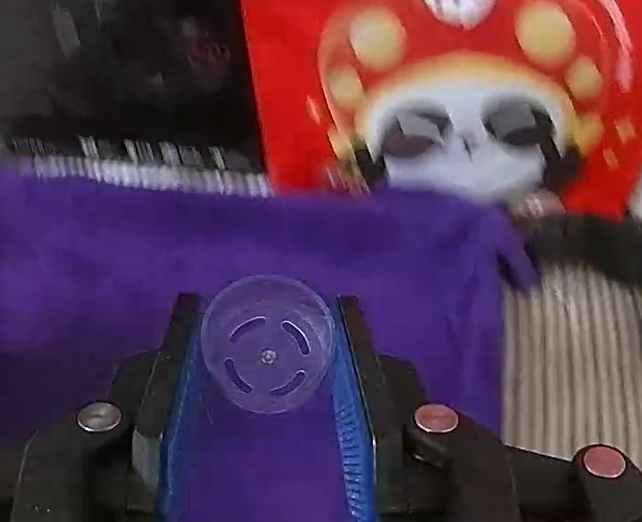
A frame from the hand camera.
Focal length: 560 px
Prompt: Can you tell how far the spot at (34, 82) is from the camera?
Response: About 12.5 inches.

Prompt: Measure the straight-line distance from the spot at (371, 516) to the spot at (34, 82).
Response: About 13.8 inches.

Prompt: I'd like the distance from the camera to the spot at (32, 422).
Response: About 10.3 inches.

Prompt: What depth would a depth sensor at the camera report for the spot at (441, 453)?
Response: About 2.9 inches.

Prompt: quick check: the spot at (371, 516) or the spot at (157, 13) closer to cam?
Response: The spot at (371, 516).

